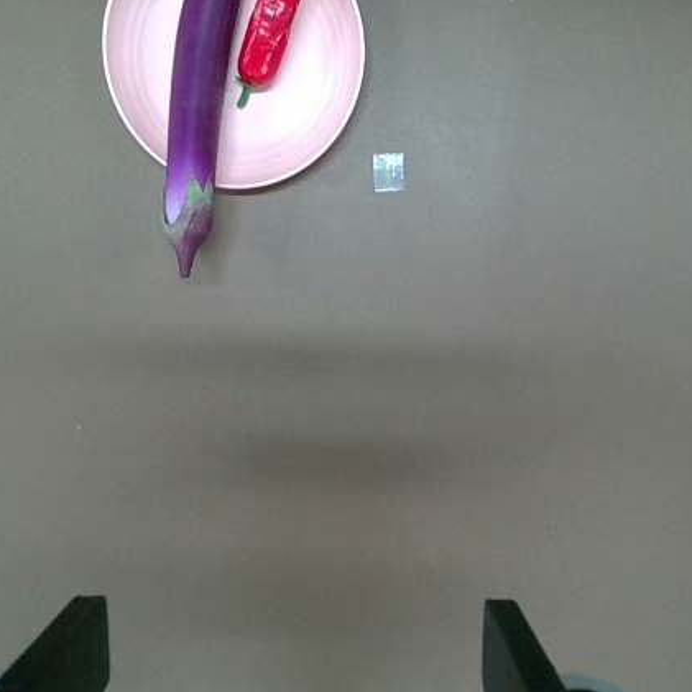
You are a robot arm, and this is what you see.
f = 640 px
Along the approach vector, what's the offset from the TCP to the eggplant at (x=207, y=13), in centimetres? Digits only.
31.7
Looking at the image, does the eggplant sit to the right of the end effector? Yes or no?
No.
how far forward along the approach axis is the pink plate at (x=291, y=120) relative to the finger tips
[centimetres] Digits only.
36.3
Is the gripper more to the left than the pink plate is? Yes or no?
No.
